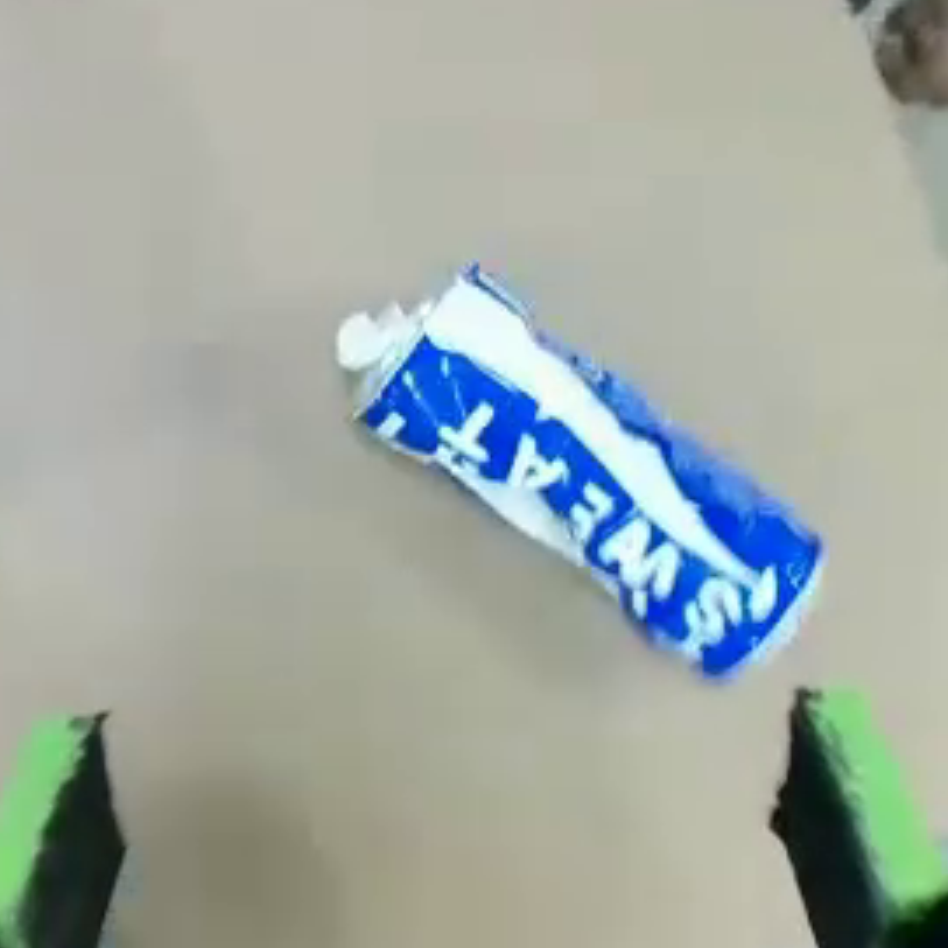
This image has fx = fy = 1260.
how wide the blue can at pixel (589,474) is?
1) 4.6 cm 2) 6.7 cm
1) 4.6 cm
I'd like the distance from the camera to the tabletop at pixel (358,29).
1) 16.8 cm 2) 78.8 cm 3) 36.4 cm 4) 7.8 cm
3) 36.4 cm
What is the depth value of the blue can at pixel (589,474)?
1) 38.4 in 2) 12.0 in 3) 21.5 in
2) 12.0 in
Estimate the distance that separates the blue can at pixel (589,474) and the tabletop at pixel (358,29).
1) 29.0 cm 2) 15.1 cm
2) 15.1 cm
